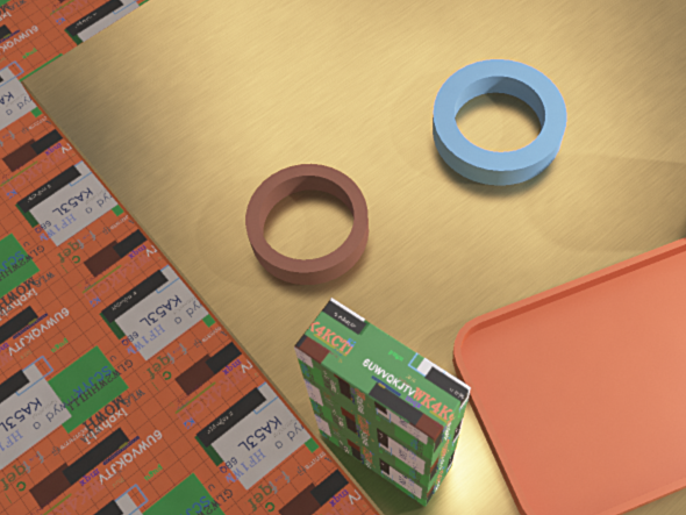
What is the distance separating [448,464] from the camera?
25.07 inches

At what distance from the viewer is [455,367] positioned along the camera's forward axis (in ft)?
2.30

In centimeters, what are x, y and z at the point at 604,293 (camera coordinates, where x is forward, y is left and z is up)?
(72.3, -20.4, -2.8)

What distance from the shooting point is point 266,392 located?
1.68 metres

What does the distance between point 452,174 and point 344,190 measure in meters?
0.10

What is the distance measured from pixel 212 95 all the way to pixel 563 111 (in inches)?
12.02

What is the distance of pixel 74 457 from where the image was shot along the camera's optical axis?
5.405 feet

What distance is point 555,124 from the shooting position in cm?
76.7

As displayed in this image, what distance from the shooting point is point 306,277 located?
2.396ft

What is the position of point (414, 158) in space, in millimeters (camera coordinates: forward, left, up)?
(788, -61, 84)

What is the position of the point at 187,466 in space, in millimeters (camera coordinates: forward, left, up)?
(1629, 271, -365)

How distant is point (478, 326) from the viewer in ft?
2.32

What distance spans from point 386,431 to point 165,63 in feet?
1.47

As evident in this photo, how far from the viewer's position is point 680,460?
2.181 ft

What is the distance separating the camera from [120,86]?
2.746 ft
